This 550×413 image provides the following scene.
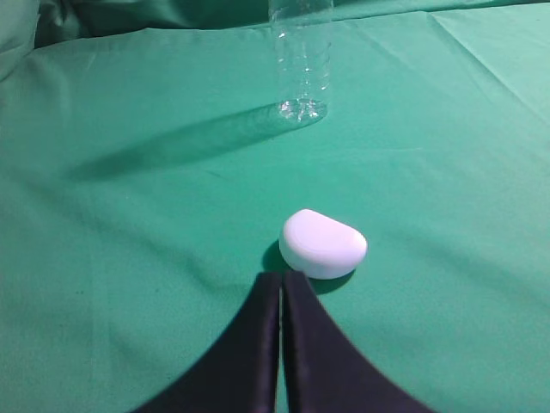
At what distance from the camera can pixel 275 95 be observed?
0.471 meters

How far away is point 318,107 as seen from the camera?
431 millimetres

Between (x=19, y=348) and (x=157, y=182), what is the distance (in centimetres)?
16.3

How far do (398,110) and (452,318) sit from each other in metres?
0.227

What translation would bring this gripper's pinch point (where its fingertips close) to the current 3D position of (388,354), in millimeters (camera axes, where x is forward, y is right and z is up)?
(125, 63, -62)

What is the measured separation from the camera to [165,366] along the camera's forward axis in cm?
25.8

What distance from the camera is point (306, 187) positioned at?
1.173ft

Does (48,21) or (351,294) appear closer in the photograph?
(351,294)

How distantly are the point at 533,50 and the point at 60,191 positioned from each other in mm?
517

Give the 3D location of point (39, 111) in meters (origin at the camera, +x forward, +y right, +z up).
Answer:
(0.494, -0.273, 0.094)

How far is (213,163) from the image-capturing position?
39.4 centimetres

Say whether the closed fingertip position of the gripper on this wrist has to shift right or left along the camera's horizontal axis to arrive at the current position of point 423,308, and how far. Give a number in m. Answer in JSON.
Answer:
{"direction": "right", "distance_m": 0.089}

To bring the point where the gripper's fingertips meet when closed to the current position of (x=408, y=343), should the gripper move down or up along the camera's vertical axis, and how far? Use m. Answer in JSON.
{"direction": "down", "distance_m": 0.057}

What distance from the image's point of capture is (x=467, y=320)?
25.4 centimetres

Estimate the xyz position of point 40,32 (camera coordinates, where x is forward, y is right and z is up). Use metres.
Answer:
(0.625, -0.343, 0.235)

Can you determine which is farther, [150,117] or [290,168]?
[150,117]

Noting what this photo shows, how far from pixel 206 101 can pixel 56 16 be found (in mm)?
320

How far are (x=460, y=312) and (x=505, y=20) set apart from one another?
0.444 m

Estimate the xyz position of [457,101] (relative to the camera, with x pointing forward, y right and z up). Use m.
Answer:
(0.420, 0.180, 0.090)

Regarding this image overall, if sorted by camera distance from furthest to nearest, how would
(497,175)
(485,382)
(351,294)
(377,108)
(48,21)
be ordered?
1. (48,21)
2. (377,108)
3. (497,175)
4. (351,294)
5. (485,382)

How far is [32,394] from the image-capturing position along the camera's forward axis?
259 millimetres

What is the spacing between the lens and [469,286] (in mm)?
269

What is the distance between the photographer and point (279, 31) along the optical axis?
1.269 ft

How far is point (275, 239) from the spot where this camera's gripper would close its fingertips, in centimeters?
19.9

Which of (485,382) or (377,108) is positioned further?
(377,108)

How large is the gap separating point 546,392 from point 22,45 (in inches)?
26.59

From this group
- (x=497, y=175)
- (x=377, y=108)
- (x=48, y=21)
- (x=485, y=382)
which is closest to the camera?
(x=485, y=382)
